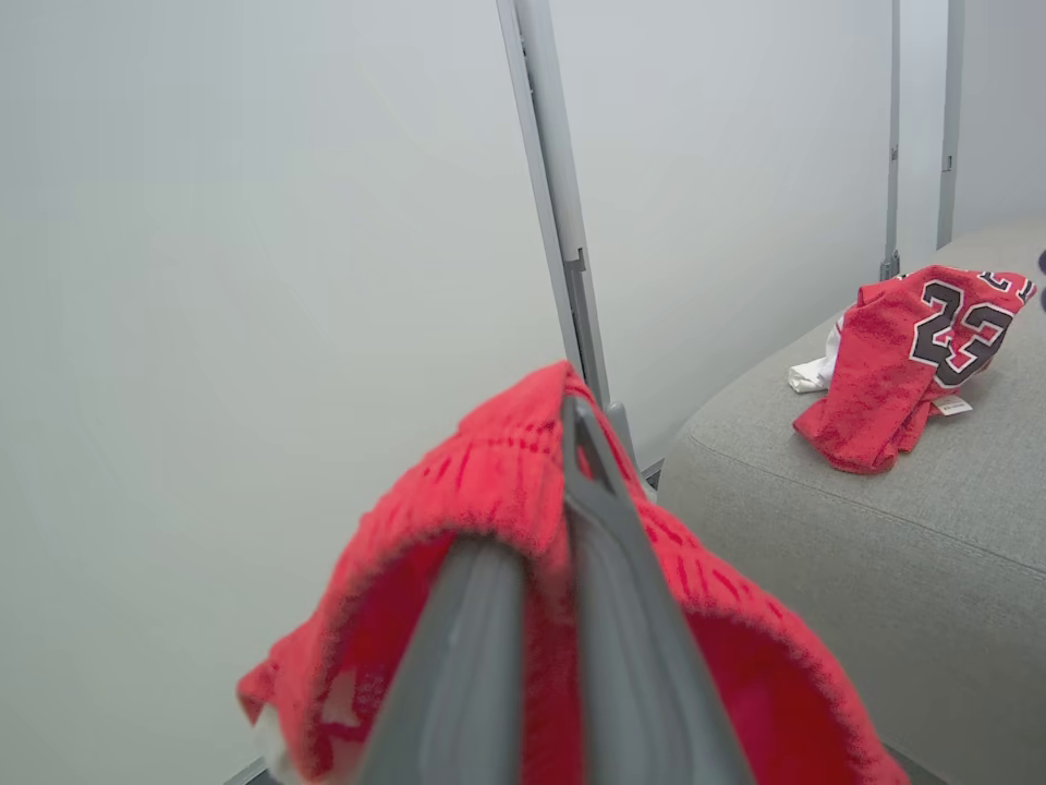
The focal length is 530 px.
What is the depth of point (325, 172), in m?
0.535
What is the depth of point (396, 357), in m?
0.623
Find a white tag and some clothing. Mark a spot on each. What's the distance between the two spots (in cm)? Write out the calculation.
White tag: at (948, 405), depth: about 44.5 cm
Clothing: at (928, 319), depth: about 43.7 cm
Difference in the image plane: about 7.5 cm
Depth difference = 44.5 - 43.7 = 0.8 cm
Total distance = sqrt(difference in the image plane^2 + depth difference^2) = sqrt(7.5^2 + 0.8^2) = 7.5 cm
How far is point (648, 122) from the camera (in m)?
0.799
